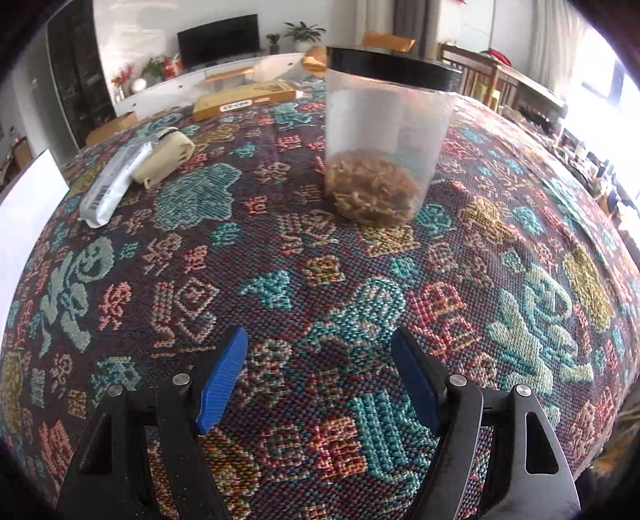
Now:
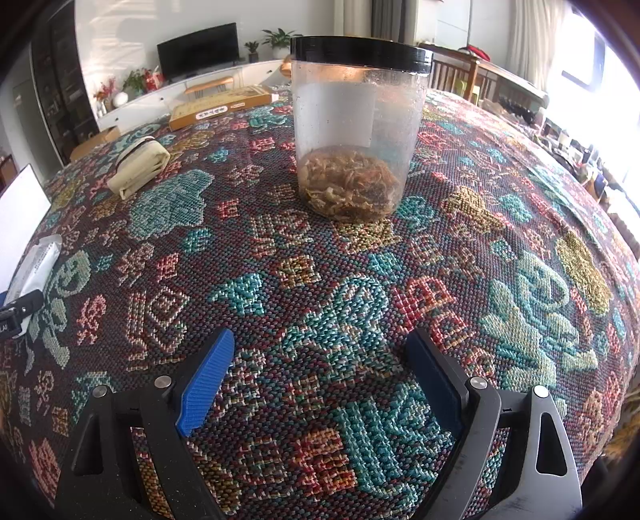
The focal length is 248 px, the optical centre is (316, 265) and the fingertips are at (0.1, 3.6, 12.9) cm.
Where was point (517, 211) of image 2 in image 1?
[529, 224]
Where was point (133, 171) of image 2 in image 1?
[158, 161]
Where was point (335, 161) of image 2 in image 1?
[361, 165]
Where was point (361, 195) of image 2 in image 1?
[385, 201]
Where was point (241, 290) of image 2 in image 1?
[269, 285]
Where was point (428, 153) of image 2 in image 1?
[448, 161]
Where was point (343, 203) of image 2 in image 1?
[368, 208]
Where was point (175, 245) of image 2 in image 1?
[203, 238]
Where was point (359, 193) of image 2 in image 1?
[383, 199]
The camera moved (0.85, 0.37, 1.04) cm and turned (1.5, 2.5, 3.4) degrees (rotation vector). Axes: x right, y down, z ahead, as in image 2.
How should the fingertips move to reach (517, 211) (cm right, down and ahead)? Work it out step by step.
Same point in image 1: (529, 224)
Lens distortion: too large to triangulate
Depth by eye ~ 18.2 cm
Right of the camera ~ 20.0 cm
Down from the camera ~ -5.3 cm
From the fingertips = (right, down, depth) - fingertips = (20.0, -5.3, 18.2) - (0.1, 3.6, 12.9) = (19.9, -8.9, 5.3) cm
If I closed now, would that point be between the fingertips? no
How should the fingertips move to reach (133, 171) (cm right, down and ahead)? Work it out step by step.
Same point in image 1: (158, 161)
Lens distortion: too large to triangulate
Depth by eye ~ 18.9 cm
Right of the camera ~ -18.8 cm
Down from the camera ~ -9.6 cm
From the fingertips = (right, down, depth) - fingertips = (-18.8, -9.6, 18.9) - (0.1, 3.6, 12.9) = (-18.9, -13.2, 6.0) cm
If I closed now, would that point be between the fingertips? no
